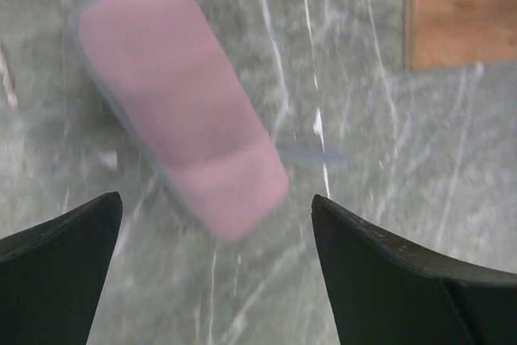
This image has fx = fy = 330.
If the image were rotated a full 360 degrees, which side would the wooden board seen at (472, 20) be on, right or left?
Right

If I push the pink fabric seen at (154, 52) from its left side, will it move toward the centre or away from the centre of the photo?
Toward the centre

